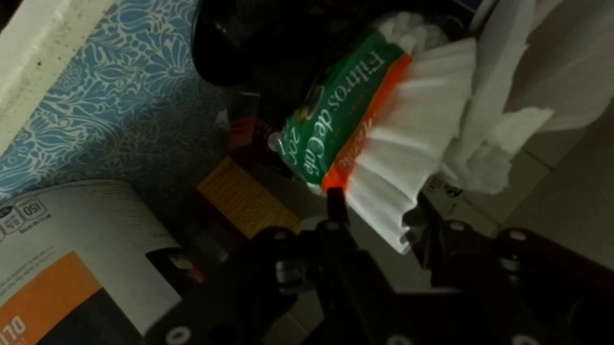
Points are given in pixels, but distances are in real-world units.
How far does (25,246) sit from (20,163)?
4.6 cm

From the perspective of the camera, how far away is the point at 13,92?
0.164 m

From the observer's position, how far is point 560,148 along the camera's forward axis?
36.6 centimetres

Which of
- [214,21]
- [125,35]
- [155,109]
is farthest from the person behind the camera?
[155,109]

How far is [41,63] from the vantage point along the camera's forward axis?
0.164 meters

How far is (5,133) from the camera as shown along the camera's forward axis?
6.85 inches

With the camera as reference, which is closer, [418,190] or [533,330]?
[533,330]

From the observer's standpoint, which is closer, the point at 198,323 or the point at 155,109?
the point at 198,323

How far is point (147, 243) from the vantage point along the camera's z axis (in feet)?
0.730

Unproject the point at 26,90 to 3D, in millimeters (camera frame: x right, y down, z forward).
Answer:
(-134, -40, 167)

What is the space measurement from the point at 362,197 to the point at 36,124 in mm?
172

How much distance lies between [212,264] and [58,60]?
1.012ft

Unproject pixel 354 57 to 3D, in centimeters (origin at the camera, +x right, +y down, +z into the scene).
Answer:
(2.2, -5.6, 17.0)

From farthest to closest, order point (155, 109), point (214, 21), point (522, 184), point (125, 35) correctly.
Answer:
point (522, 184) → point (155, 109) → point (214, 21) → point (125, 35)

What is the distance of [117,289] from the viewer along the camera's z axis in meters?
0.189

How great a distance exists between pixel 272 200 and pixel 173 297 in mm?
173

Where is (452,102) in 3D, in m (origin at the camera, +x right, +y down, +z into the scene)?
(0.063, -0.031, 0.155)

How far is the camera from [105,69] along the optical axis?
0.633 feet

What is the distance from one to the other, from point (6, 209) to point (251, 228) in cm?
19.4

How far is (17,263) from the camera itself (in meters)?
0.188

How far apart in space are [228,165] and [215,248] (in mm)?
123

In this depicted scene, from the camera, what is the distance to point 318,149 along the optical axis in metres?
0.181

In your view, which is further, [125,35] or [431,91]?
[125,35]
